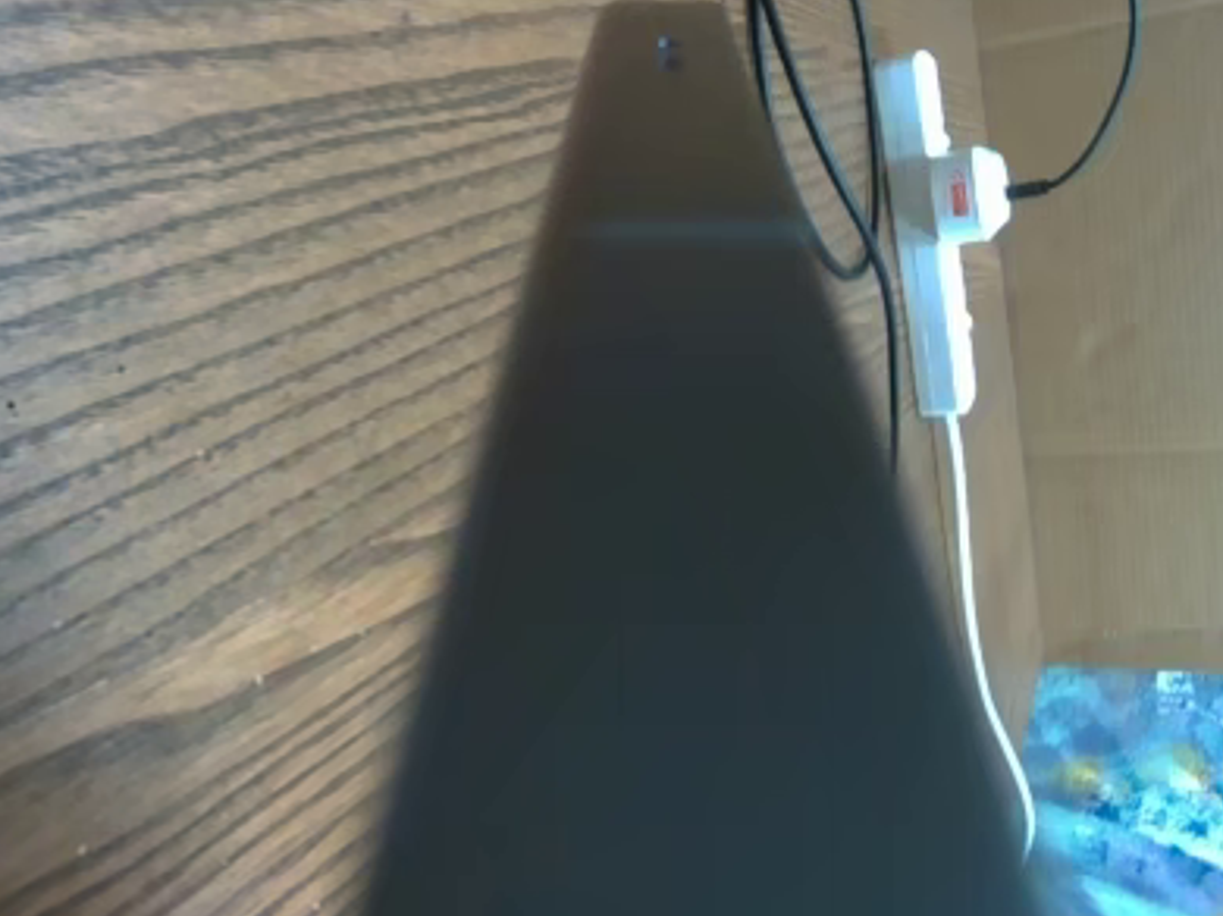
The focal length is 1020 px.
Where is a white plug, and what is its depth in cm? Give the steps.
Pixel: (954, 211)
Endpoints: (931, 53), (975, 383)
Apparent size = sqrt((975 - 931)**2 + (383 - 53)**2) = 333 px
Real size ~ 19.3 cm
Depth = focal length * real size / apparent size = 1020 * 19.3 / 333 = 59.1 cm
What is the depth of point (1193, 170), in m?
0.857
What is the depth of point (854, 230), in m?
0.499
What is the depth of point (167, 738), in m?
0.084
